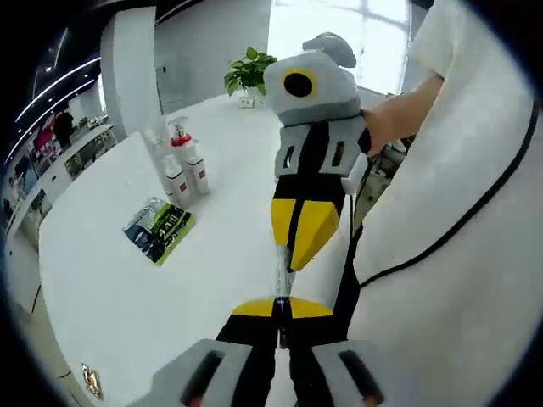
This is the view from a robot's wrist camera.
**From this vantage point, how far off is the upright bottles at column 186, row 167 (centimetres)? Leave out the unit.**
30

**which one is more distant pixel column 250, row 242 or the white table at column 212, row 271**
pixel column 250, row 242

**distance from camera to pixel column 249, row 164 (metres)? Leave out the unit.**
0.46

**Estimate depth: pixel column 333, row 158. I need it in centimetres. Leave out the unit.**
13

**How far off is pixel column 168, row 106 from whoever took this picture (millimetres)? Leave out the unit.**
2496

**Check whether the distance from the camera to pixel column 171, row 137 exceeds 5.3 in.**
yes

